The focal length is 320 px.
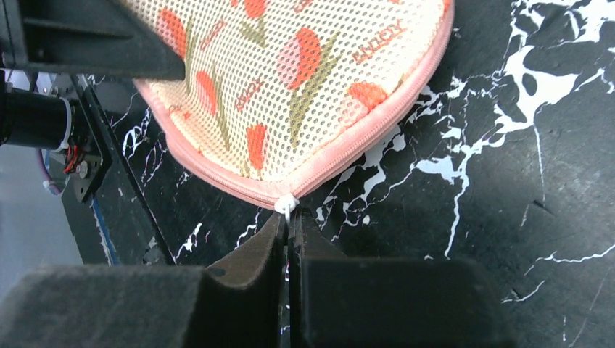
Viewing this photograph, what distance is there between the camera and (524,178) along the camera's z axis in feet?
0.423

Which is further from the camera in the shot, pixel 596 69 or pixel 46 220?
pixel 46 220

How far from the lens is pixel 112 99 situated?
335 millimetres

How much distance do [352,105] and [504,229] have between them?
8.3cm

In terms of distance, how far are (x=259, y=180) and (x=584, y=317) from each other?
0.444 ft

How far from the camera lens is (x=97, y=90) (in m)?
0.358

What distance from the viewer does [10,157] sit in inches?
20.43

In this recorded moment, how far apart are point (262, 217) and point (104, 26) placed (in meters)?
0.144

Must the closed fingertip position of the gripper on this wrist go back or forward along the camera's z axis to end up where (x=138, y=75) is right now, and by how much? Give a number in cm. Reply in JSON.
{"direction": "forward", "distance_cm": 3.7}

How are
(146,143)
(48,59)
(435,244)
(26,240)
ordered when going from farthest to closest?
(26,240) → (146,143) → (48,59) → (435,244)

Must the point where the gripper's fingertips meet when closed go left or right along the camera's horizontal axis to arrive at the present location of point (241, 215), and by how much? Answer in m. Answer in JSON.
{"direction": "left", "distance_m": 0.037}

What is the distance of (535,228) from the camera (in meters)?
0.126

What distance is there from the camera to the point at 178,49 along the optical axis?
191 mm

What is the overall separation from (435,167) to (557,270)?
6.1 cm

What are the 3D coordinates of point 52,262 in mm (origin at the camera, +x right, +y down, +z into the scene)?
(-319, 106, 388)

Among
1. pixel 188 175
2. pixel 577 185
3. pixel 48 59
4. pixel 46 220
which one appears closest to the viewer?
pixel 577 185

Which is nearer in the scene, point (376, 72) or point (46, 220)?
point (376, 72)

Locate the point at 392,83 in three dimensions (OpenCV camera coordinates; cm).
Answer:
(3.2, -3.6, 12.0)

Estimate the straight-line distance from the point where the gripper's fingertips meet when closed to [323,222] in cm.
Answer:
3.6

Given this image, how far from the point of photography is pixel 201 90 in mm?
177

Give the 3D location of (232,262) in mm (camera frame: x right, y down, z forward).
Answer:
(-19, 22, 81)

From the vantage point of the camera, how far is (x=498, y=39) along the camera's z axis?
5.46 inches

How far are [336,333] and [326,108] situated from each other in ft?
0.351

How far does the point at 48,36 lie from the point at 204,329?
203 millimetres

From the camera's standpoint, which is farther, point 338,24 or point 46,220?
point 46,220

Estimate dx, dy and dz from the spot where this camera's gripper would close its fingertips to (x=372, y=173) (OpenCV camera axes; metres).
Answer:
(0.042, -0.019, 0.017)

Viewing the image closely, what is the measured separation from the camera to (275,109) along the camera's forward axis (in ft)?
0.466
